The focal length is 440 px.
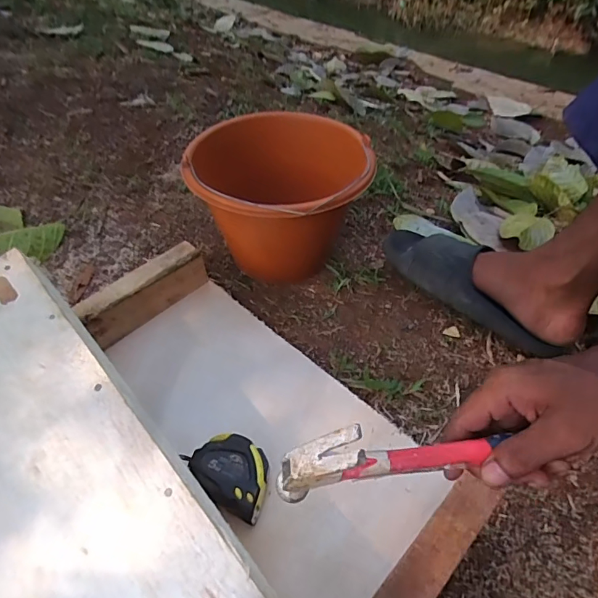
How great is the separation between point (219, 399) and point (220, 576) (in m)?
0.24

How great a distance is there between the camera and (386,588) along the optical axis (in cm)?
35.0

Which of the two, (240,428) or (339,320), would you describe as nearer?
(240,428)

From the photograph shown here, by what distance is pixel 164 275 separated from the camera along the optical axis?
1.983 feet

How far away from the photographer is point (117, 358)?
1.848 ft

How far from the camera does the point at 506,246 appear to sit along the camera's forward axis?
2.365 feet

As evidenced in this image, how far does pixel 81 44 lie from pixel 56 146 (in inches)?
31.06

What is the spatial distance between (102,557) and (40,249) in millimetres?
559

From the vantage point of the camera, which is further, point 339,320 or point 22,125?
point 22,125

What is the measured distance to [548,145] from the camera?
5.877 ft

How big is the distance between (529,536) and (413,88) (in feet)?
7.25

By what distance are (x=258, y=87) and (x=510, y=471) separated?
1.38 m

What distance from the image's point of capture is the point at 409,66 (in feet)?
7.83

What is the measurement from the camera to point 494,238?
73.6 cm

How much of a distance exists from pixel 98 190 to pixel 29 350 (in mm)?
520

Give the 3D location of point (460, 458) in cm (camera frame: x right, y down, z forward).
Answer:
(10.8, 10.6, 29.4)

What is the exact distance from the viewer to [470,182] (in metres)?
1.02

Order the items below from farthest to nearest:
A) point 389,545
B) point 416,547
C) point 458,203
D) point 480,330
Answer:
point 458,203 > point 480,330 > point 389,545 > point 416,547

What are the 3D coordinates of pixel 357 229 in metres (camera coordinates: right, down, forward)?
(0.100, -0.117, 0.749)

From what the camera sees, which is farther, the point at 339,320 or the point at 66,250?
the point at 66,250

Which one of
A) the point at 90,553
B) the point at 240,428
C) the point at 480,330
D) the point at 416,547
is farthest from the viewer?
the point at 480,330

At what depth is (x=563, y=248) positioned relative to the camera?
0.51 m

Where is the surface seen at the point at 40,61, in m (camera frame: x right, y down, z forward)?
(-0.810, -0.742, 1.384)
